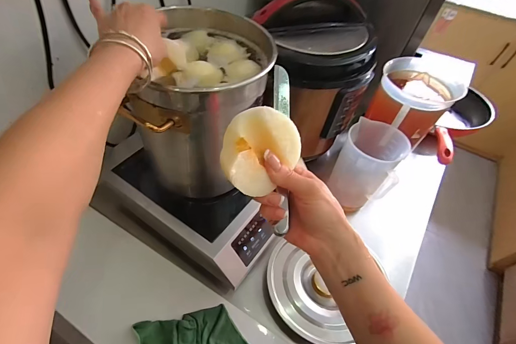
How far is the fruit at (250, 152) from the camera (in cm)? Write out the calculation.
Edge pixels: (258, 106), (258, 197)
Actual size ≈ 8.5 cm
Size in the image = 197 - 106 = 91 px
Focal length ≈ 270 px
Distance from the camera = focal length × actual size / size in the image = 270 × 8.5 / 91 = 25.2 cm
